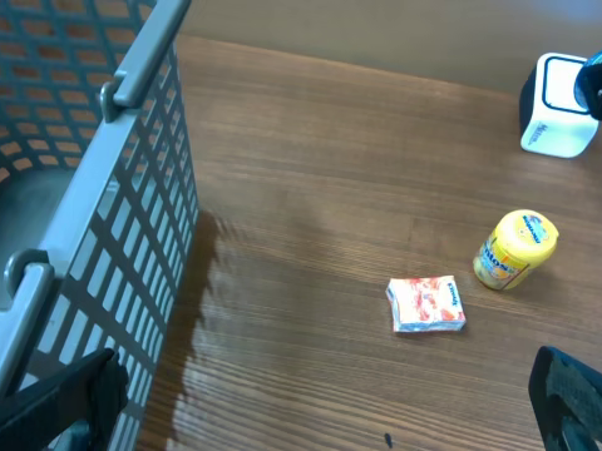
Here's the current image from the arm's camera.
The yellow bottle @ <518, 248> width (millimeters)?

About 52 mm

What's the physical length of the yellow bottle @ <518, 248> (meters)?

About 0.099 m

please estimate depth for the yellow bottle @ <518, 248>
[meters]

About 0.397 m

